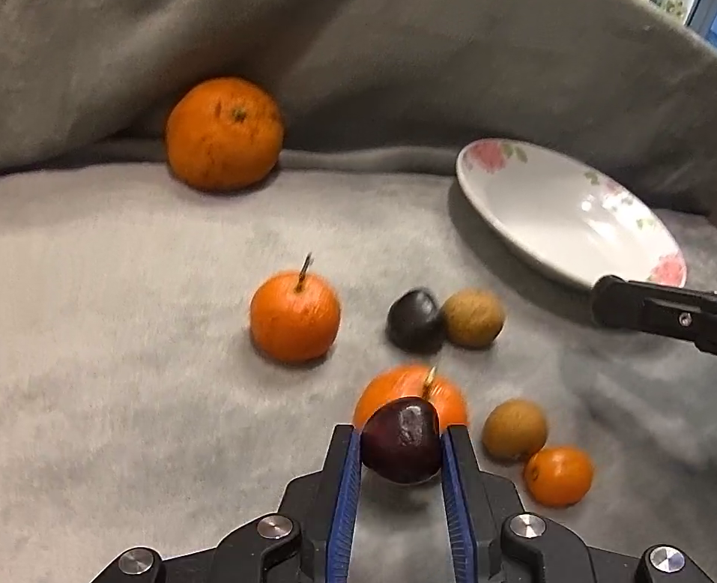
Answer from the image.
Operator: How far away from the viewer does point <467, 305> sit? [mm]
Robot: About 205mm from the camera.
Operator: How far away from the viewer does the brown fruit located at <513, 430> sit? [mm]
Robot: About 164mm from the camera.
Operator: How far away from the viewer does point <466, 186> sit? [mm]
Robot: About 265mm from the camera.
Operator: How far away from the viewer does the dark plum located at <403, 439> sit? [mm]
Robot: About 118mm from the camera.
Operator: How far away from the viewer does the small orange located at <558, 476> sit? [mm]
Robot: About 151mm from the camera.
Operator: How far away from the viewer does point <77, 520> sit? [mm]
Robot: About 119mm from the camera.
Operator: What's the distance from my viewpoint to point <190, 485>? [mm]
Robot: The depth is 139mm.
Operator: How much distance separates the camera from point <47, 255>? [mm]
Robot: About 198mm from the camera.
